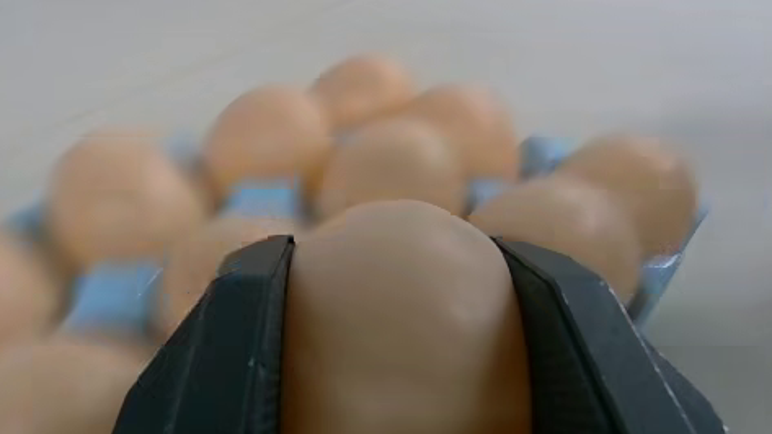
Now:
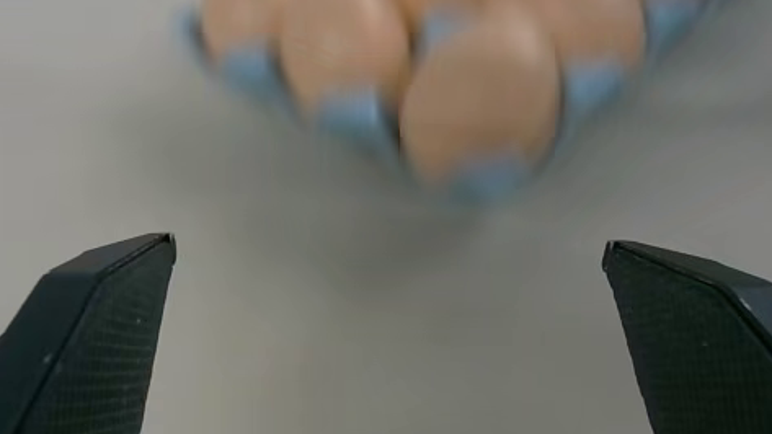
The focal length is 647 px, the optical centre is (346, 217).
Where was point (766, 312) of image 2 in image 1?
on the gripper
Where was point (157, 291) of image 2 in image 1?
on the gripper
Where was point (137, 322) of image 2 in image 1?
on the gripper
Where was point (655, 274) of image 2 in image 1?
on the gripper
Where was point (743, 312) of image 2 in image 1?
on the gripper
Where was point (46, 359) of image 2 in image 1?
on the gripper
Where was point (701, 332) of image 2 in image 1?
on the gripper
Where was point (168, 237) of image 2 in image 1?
on the gripper
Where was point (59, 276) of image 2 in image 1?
on the gripper
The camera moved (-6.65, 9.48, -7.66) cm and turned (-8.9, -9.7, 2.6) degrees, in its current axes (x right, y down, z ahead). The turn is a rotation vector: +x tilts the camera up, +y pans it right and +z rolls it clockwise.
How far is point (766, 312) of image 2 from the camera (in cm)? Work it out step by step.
Match in image 1: it moves with the camera, so can't triangulate
Depth by eye ≈ 7.0 cm
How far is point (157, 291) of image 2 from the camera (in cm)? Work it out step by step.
Match in image 1: it moves with the camera, so can't triangulate
Depth by eye ≈ 9.4 cm
